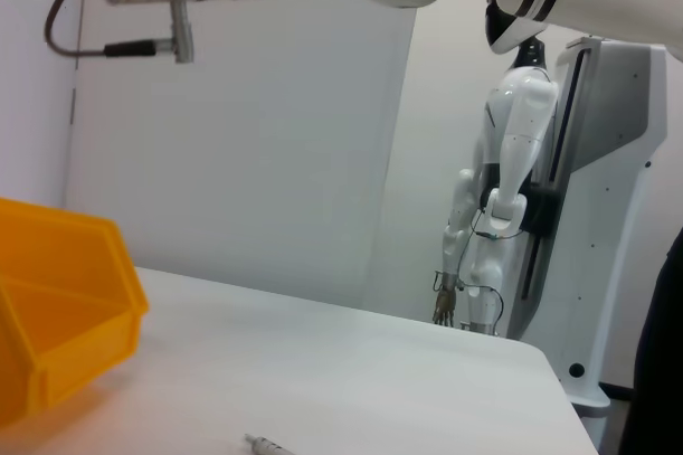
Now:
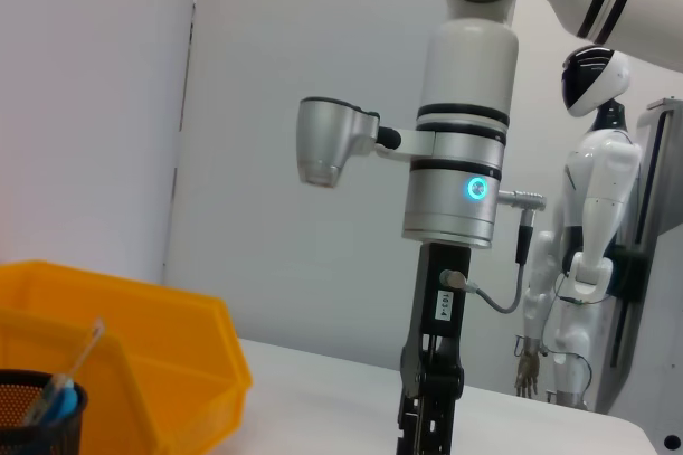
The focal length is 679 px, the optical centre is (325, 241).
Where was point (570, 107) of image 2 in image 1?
[493, 44]
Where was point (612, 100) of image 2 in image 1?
[533, 37]
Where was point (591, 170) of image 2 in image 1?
[510, 108]
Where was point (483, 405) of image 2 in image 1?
[391, 330]
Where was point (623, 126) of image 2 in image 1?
[542, 64]
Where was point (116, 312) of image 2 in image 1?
out of view
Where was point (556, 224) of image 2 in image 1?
[475, 162]
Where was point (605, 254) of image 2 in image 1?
[520, 190]
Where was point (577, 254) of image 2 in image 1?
[493, 190]
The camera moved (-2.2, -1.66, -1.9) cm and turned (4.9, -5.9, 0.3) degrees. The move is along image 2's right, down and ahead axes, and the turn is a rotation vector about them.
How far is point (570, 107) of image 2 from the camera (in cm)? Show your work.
In image 1: (493, 44)
Lens distortion: small
With the camera's turn undone = (493, 44) rotated by (-4.9, 5.9, -0.3) degrees = (564, 99)
Shift in y = 99 − 107 = -8 px, too small to triangulate
Depth ≈ 195.6 cm
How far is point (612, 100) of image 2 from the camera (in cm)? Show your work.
In image 1: (533, 37)
Lens distortion: small
With the camera's turn undone = (533, 37) rotated by (-4.9, 5.9, -0.3) degrees = (606, 91)
Shift in y = 91 − 100 = -9 px, too small to triangulate
Depth ≈ 192.5 cm
